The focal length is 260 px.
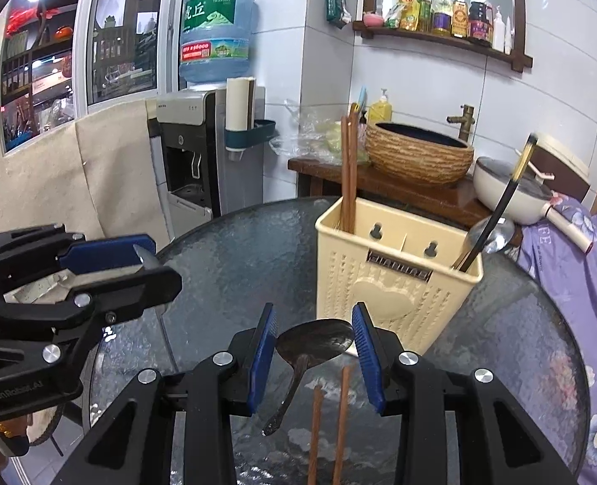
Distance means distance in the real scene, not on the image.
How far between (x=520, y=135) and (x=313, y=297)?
1084 millimetres

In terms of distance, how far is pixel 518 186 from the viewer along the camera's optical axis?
49.9 cm

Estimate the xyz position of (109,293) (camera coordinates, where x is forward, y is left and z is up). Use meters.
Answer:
(0.081, 0.075, -0.020)

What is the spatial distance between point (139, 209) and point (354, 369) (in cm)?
103.7

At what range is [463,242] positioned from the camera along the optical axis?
0.703 feet

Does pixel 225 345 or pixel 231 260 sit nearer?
pixel 225 345

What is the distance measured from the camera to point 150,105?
2.596ft

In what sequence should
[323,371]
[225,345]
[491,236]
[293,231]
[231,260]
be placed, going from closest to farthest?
1. [491,236]
2. [323,371]
3. [225,345]
4. [231,260]
5. [293,231]

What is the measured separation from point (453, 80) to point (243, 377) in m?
1.189

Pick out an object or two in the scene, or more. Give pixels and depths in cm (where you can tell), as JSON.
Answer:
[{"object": "dark metal spoon", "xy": [314, 341], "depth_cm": 13.0}, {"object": "cream utensil basket", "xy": [398, 282], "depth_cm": 19.8}, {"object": "purple cloth", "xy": [587, 274]}, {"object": "water jug", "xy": [216, 34]}]

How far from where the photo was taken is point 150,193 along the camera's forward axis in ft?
3.142

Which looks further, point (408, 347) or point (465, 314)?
point (465, 314)

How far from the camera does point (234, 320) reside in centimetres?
31.9

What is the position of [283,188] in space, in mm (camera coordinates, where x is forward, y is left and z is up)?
(1036, 62, 218)

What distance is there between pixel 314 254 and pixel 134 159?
0.858 metres

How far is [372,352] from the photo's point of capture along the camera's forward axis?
3.35 inches

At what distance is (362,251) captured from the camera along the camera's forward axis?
0.662 ft

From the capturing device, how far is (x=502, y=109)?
703mm
